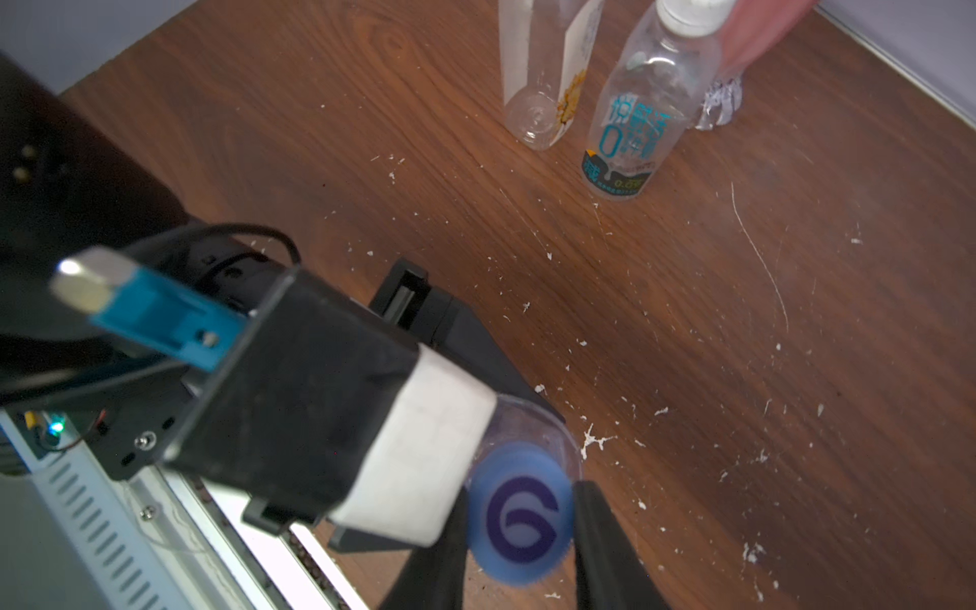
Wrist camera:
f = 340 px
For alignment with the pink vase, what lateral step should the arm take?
right 19 centimetres

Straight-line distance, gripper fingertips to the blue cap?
2 centimetres

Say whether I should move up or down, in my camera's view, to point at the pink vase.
up

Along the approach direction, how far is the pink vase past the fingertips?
26 centimetres

